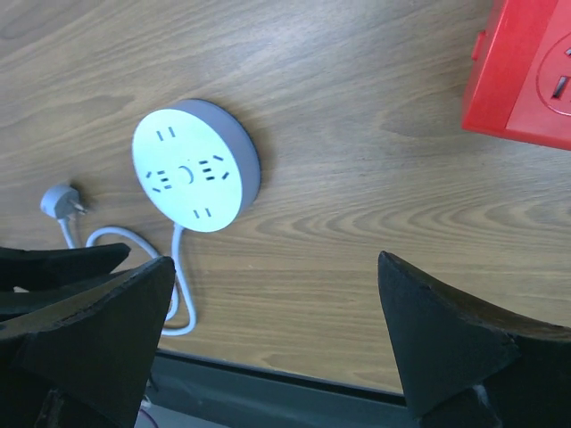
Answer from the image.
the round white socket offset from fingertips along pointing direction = 11.5 centimetres
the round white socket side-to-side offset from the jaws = 6.0 centimetres left
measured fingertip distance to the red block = 11.5 centimetres
